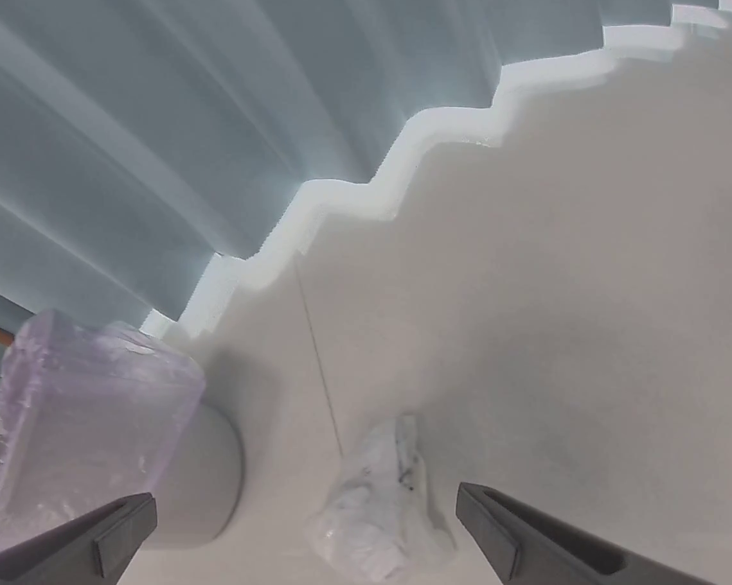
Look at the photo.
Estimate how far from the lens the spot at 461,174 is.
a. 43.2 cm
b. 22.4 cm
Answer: a
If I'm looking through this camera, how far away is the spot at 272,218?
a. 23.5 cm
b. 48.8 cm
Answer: b
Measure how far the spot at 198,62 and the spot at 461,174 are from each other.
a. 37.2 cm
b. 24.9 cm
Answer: a
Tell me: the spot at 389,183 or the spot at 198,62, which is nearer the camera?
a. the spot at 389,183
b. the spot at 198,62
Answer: b
